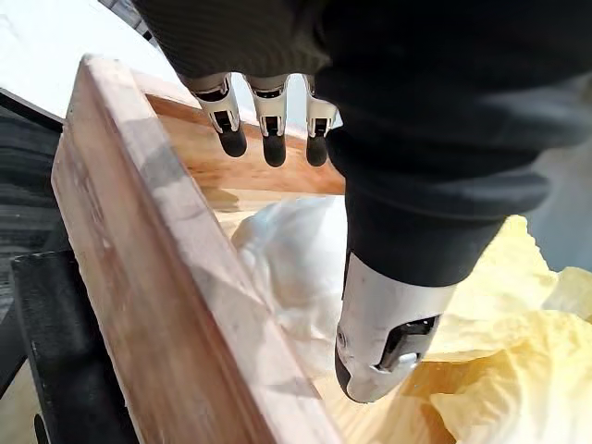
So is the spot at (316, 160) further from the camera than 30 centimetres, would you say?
Nope.

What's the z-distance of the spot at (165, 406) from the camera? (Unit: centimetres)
~8.3 centimetres.

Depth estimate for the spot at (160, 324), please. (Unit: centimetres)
~8.2 centimetres.

